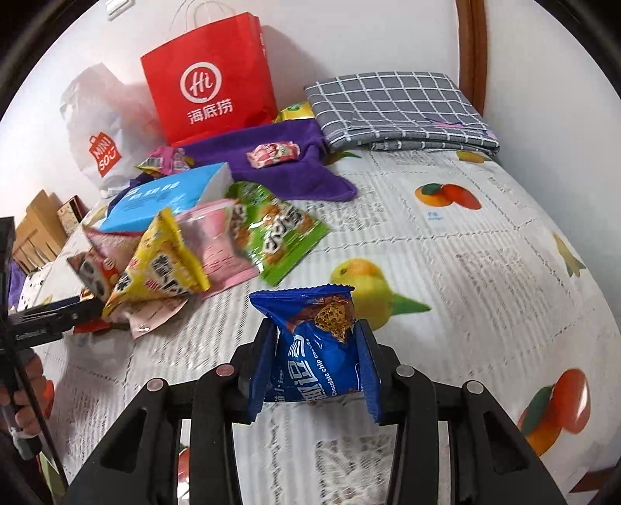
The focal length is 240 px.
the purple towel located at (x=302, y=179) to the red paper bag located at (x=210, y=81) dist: 0.30 m
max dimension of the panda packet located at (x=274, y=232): 0.08 m
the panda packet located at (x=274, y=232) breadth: 0.05 m
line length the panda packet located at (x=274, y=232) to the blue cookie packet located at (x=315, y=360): 0.11 m
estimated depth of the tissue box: 0.19 m
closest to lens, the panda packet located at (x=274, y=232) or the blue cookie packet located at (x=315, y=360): The blue cookie packet
